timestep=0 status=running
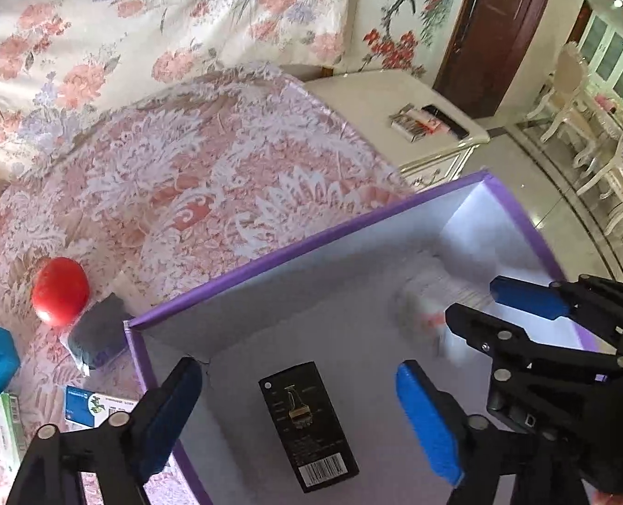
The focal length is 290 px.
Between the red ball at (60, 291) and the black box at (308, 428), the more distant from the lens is the red ball.
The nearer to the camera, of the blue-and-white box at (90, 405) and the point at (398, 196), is the blue-and-white box at (90, 405).
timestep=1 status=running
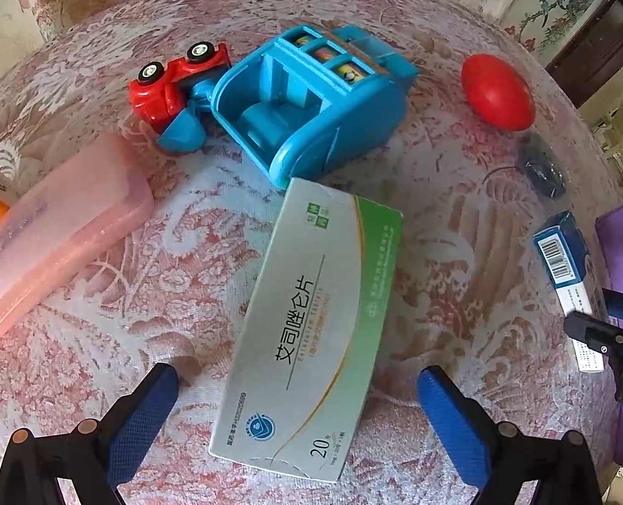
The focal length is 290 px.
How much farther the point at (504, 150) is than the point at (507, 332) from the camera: 4 cm.
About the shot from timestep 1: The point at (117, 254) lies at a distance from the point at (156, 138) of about 6 cm.
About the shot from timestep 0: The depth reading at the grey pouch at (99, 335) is 19 cm.
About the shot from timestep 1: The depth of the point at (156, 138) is 11 cm.
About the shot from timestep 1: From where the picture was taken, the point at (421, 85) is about 15 cm away.
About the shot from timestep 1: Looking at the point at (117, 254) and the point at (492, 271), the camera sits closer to the point at (117, 254).
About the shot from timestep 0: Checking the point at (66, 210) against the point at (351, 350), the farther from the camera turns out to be the point at (66, 210).
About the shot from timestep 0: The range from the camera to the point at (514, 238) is 17 cm.
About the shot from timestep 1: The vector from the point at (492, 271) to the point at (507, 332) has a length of 3 cm.
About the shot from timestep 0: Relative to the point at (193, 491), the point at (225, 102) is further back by 29 cm.
